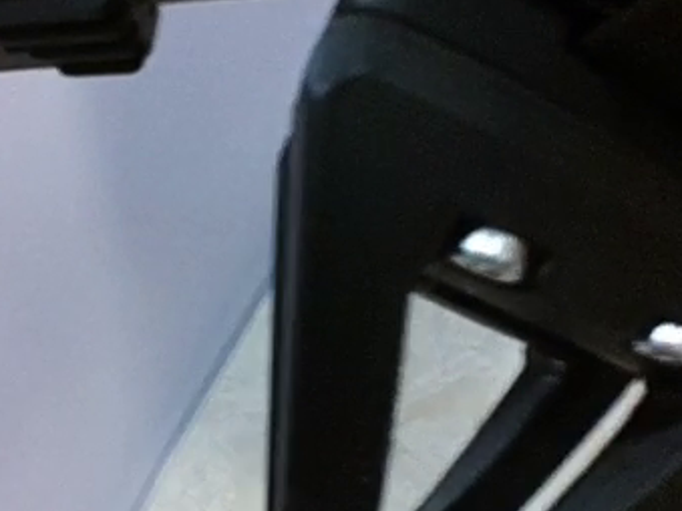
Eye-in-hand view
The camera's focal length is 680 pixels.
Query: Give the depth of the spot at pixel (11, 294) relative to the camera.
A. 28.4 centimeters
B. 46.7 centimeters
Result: B
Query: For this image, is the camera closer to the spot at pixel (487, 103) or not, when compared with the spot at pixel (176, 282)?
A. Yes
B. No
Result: A
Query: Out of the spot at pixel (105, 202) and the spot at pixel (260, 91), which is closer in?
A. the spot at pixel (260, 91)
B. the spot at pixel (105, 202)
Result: B
